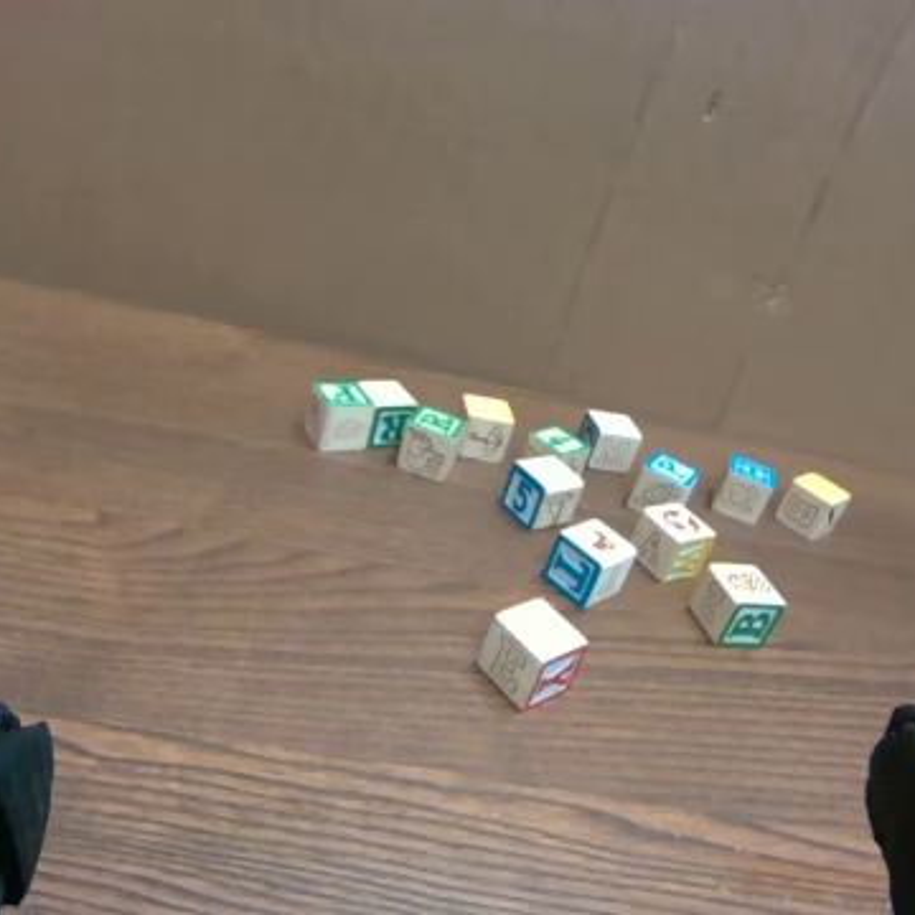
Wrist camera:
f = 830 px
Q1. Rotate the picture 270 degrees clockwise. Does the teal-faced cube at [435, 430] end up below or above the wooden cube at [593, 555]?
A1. below

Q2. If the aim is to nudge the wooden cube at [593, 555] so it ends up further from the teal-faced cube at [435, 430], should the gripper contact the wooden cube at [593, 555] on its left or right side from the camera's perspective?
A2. left

